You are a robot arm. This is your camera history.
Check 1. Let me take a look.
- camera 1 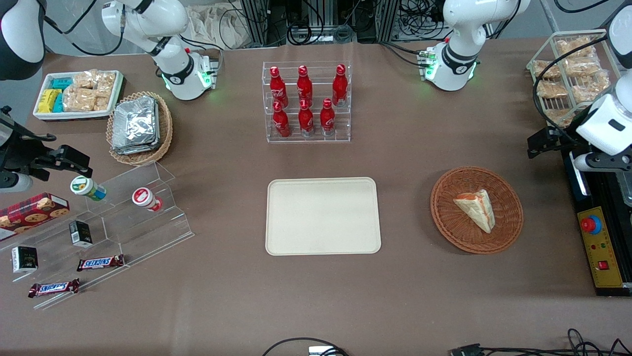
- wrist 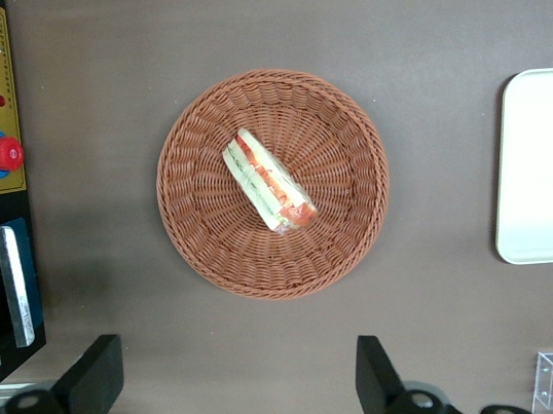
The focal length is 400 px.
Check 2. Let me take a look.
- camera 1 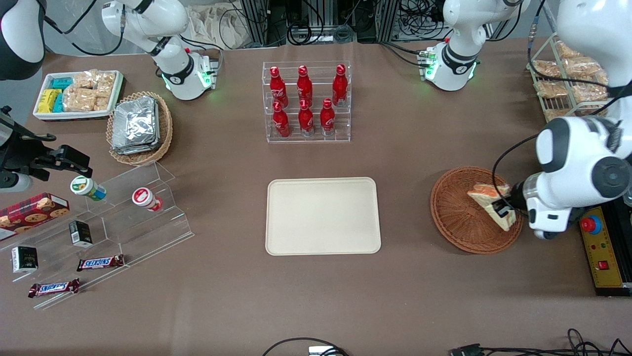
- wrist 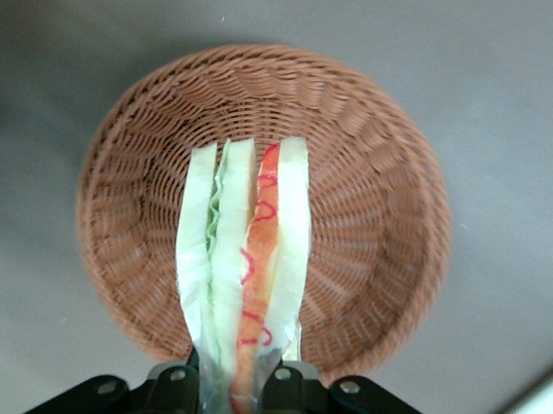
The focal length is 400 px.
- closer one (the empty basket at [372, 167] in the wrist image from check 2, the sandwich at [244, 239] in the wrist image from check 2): sandwich
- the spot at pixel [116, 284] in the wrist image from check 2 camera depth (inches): 14
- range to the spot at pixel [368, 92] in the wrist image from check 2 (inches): 11
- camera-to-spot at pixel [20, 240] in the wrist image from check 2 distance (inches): 15
